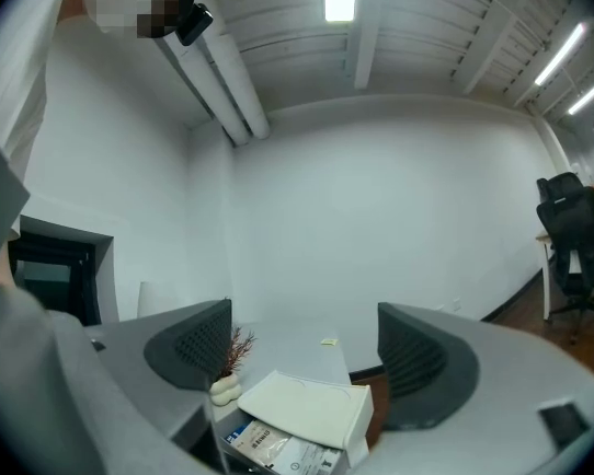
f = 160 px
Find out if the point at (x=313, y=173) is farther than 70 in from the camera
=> No.
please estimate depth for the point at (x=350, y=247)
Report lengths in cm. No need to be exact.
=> 122 cm.
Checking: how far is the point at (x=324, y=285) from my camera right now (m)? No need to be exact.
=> 1.23 m.
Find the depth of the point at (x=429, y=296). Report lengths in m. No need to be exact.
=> 1.07 m.
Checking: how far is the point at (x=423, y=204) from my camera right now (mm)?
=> 1153 mm.
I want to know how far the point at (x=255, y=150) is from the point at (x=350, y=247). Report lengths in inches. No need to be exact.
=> 49 in.
